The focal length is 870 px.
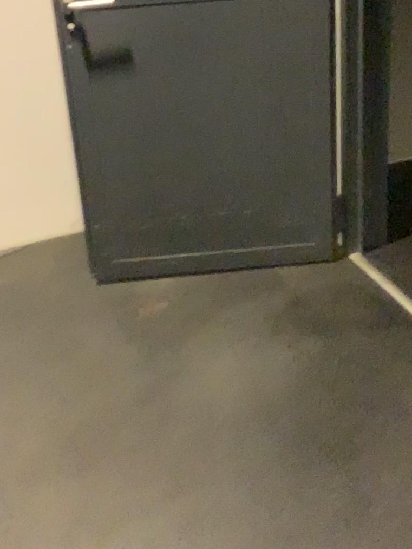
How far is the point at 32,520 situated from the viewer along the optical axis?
6.97 feet

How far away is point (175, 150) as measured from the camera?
284 centimetres

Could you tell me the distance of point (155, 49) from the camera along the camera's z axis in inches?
105

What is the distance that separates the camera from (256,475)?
86.4 inches

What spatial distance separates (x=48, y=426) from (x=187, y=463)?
42cm

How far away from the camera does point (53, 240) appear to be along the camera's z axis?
11.3ft

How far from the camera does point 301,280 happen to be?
3023 mm

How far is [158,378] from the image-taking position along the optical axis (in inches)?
102

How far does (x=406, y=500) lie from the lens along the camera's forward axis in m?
2.07

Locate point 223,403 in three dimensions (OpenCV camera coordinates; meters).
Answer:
(0.05, 0.35, 2.46)

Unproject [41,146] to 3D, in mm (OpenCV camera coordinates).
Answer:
(-630, -487, 3288)

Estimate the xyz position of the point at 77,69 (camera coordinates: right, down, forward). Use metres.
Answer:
(-0.41, -0.64, 2.68)

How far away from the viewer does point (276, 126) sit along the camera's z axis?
282cm
